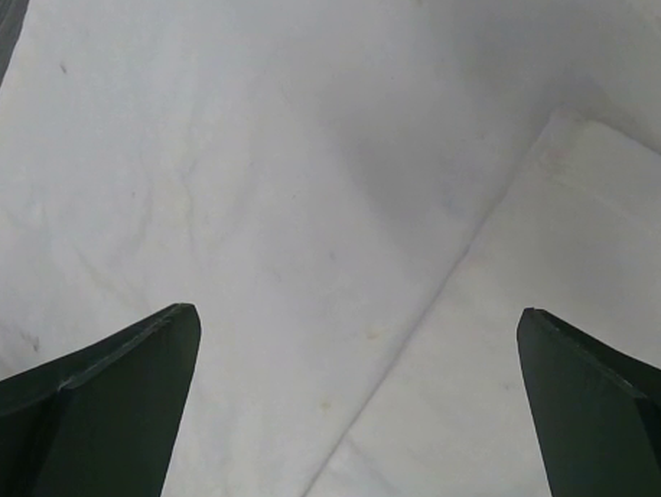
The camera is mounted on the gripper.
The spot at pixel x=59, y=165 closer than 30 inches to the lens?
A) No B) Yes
B

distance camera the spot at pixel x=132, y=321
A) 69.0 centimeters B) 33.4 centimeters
B

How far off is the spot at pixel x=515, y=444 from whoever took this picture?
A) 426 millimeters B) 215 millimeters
B

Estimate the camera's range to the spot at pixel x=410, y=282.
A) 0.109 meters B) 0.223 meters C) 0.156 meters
B

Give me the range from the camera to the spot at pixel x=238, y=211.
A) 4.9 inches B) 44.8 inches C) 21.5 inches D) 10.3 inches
D

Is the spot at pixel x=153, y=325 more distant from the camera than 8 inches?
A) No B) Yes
A

